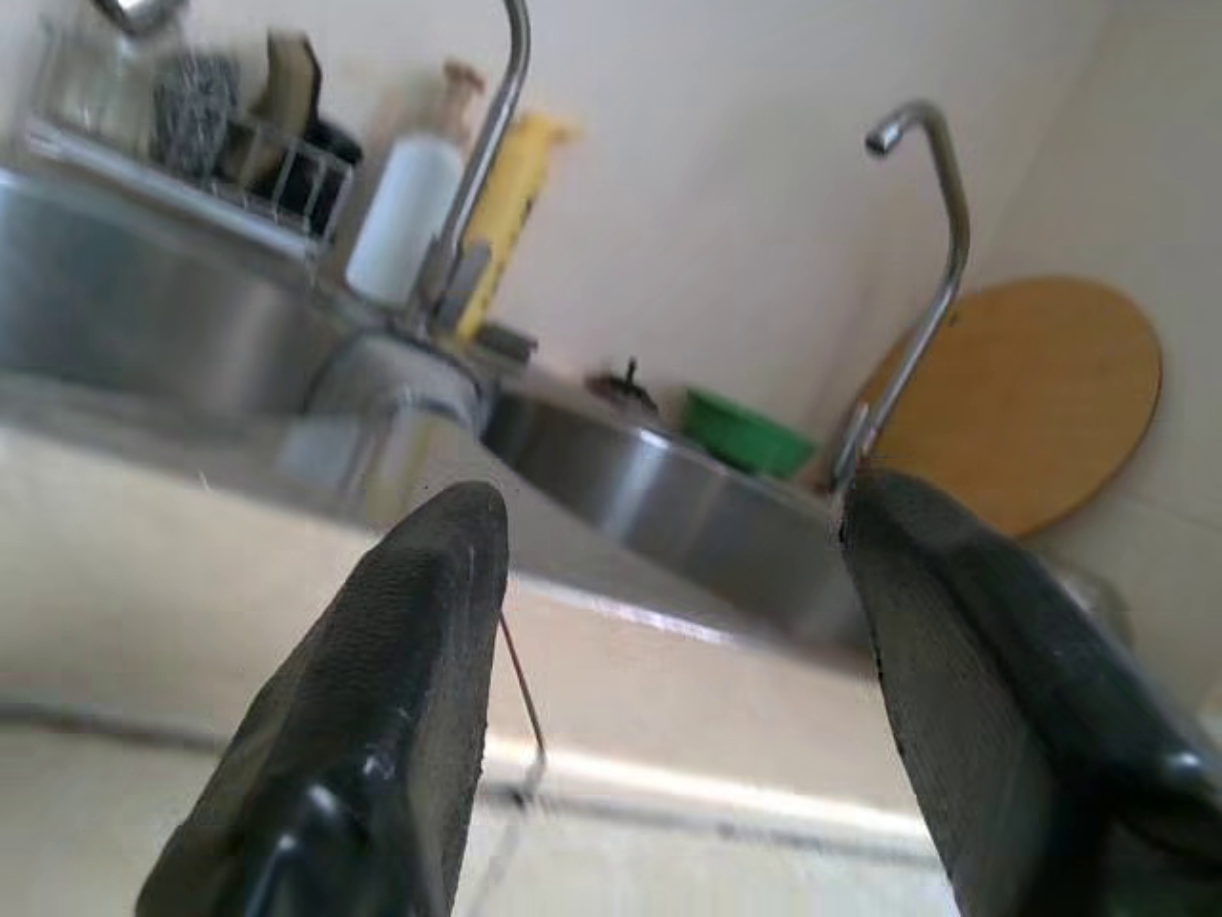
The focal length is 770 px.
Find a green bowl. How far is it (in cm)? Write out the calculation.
Position in the image: (749, 440)
Endpoints: (686, 409), (800, 466)
Apparent size = sqrt((800 - 686)**2 + (466 - 409)**2) = 127 px
Actual size ~ 11.8 cm
Depth = focal length * actual size / apparent size = 770 * 11.8 / 127 = 71.5 cm
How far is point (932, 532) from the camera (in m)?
0.081
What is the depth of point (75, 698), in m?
0.102
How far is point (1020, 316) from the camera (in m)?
0.757
